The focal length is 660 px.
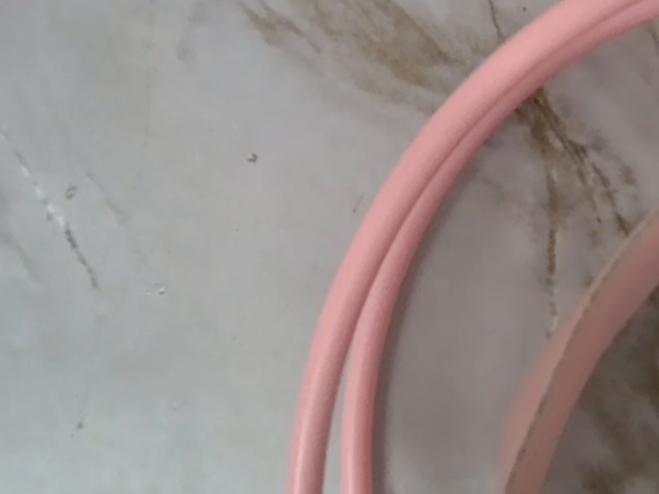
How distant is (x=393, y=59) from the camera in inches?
5.14

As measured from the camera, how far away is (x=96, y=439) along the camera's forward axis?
5.74 inches

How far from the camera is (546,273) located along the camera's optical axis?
126 mm

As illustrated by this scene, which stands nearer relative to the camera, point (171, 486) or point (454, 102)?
point (454, 102)

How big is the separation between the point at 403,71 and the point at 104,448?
8.9 cm

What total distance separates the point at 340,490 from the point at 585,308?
5.9 centimetres

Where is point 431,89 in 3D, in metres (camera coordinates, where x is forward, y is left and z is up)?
(0.129, -0.021, 0.030)

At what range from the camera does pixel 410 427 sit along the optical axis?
0.132 m

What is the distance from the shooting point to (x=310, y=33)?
13.4cm

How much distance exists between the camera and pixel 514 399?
0.420 feet

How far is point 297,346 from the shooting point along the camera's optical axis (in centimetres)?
13.7

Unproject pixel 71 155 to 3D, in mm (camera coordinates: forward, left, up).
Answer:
(145, 48, 18)

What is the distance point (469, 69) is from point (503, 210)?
2.7cm

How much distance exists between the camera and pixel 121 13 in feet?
0.465

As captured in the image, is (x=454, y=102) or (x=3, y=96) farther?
(x=3, y=96)

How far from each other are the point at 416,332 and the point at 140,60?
0.074 m

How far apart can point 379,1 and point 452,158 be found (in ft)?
0.110

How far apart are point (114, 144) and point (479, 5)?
77 millimetres

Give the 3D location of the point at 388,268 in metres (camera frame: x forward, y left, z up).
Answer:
(0.129, -0.012, -0.004)

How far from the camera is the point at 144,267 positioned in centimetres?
14.3
